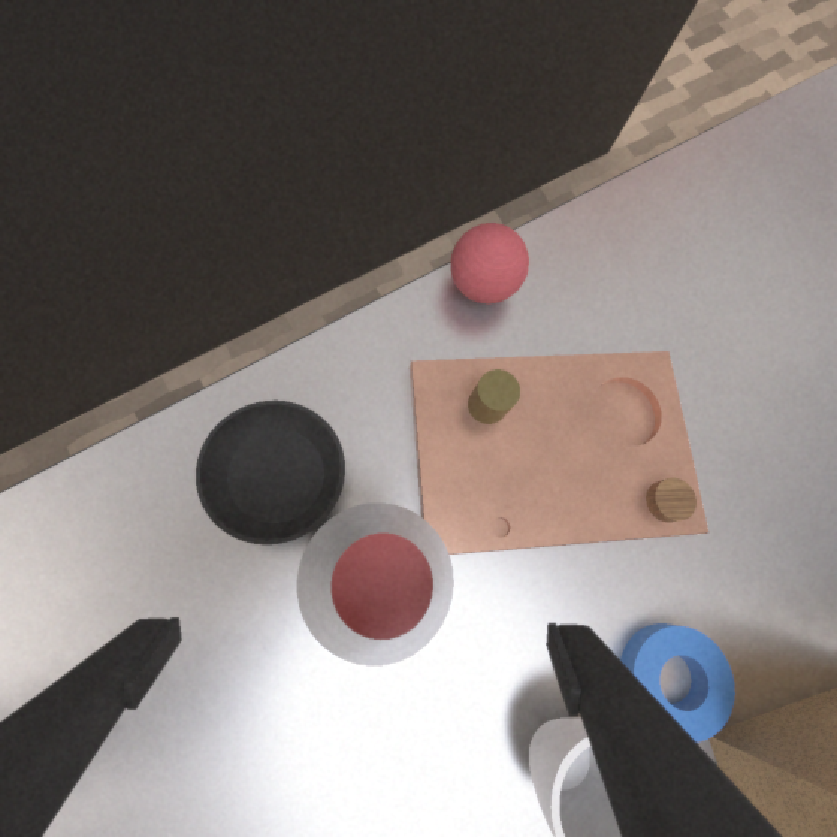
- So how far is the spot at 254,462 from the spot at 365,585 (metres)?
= 0.22
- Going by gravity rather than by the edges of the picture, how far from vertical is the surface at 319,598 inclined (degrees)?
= 25
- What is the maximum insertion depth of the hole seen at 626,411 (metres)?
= 0.01
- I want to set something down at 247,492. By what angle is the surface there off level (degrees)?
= 0
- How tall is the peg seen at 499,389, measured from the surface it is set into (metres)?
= 0.03
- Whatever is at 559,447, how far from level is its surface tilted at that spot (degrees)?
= 0
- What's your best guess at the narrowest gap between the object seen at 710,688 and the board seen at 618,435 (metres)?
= 0.06
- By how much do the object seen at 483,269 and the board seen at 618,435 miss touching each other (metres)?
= 0.04
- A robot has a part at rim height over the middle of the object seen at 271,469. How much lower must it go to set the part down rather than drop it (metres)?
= 0.02
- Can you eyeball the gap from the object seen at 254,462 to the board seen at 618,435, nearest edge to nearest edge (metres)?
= 0.05
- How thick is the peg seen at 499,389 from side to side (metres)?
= 0.03
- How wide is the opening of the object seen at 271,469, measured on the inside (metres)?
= 0.09
